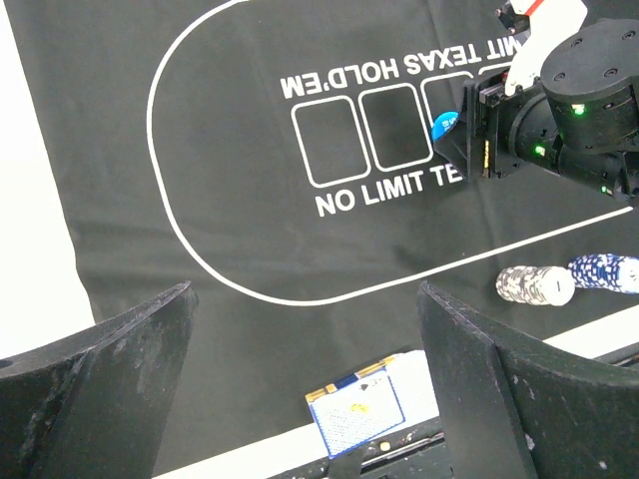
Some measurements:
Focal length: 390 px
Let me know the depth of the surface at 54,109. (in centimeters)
38.1 centimeters.
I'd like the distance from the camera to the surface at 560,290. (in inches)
15.9 inches.
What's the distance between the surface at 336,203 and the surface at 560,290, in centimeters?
25.3 centimeters.
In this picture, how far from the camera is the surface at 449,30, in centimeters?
46.6 centimeters.
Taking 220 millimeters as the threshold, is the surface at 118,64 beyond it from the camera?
Yes.
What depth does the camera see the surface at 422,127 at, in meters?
0.455 meters.
